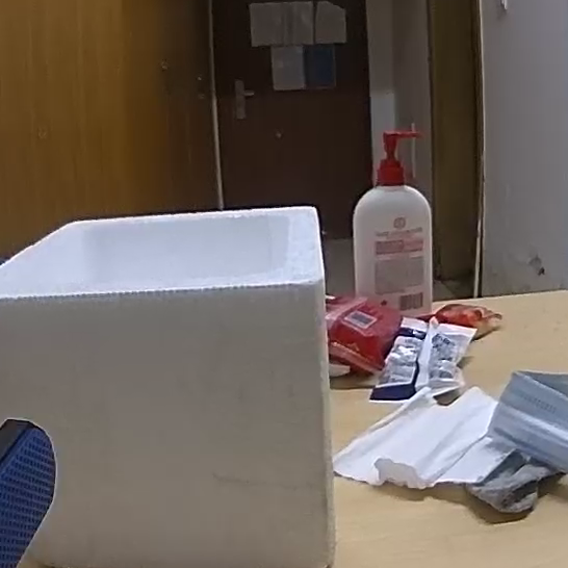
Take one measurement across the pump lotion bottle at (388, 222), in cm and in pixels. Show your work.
True span ≈ 8.0 cm
Opposite edges: (352, 223), (431, 222)
Apparent span = √((431 − 352)² + (223 − 222)²) = 79 px
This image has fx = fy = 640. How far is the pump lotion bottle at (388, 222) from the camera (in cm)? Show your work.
Distance = focal length × true span ÷ apparent span = 640 × 8.0 ÷ 79 = 64.8 cm
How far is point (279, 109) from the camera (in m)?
4.292
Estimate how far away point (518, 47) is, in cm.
208.8
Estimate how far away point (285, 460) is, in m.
0.285
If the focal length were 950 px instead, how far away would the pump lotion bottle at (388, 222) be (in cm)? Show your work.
Distance = focal length × true span ÷ apparent span = 950 × 8.0 ÷ 79 = 96.2 cm
